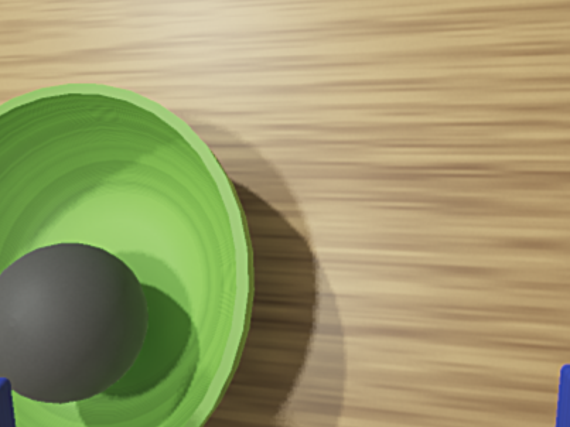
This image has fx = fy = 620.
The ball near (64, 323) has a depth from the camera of 151mm.
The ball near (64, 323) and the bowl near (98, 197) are 59mm apart.
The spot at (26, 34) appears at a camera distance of 225mm.
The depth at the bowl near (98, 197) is 201mm.
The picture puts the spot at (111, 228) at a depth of 198mm.
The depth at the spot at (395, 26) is 185mm.
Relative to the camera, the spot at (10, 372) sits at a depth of 154mm.
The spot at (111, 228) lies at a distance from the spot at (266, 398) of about 72mm.
